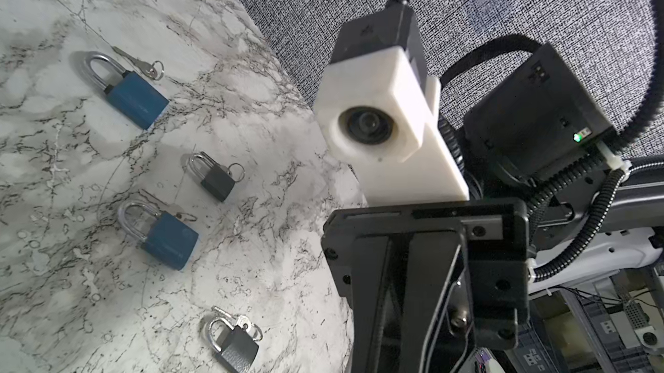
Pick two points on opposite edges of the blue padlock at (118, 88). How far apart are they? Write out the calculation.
True size ≈ 3.7 cm
Opposite edges: (109, 101), (133, 71)
Size in pixels = √((133 - 109)² + (101 - 71)²) = 38 px
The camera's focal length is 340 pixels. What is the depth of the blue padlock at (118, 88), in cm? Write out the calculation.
Depth = focal length × true size / size in pixels = 340 × 3.7 / 38 = 33.1 cm
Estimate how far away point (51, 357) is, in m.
0.198
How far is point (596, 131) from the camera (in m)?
0.175
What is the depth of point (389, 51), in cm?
10.9
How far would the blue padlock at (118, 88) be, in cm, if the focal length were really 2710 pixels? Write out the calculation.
Depth = focal length × true size / size in pixels = 2710 × 3.7 / 38 = 263.9 cm
